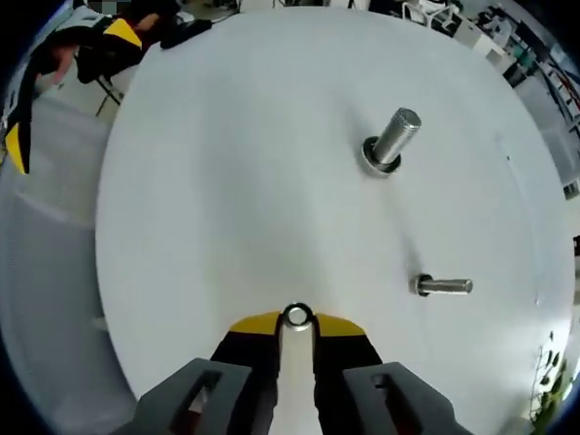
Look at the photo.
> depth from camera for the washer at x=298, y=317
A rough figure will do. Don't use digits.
Twelve centimetres.
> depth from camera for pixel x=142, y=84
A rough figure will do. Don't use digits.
Twenty-one centimetres.
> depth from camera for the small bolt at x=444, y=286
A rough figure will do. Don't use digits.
Ten centimetres.
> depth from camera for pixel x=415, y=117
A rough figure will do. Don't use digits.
Ten centimetres.
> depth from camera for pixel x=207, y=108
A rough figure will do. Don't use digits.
Nineteen centimetres.
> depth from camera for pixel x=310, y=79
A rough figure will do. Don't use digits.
Nineteen centimetres.
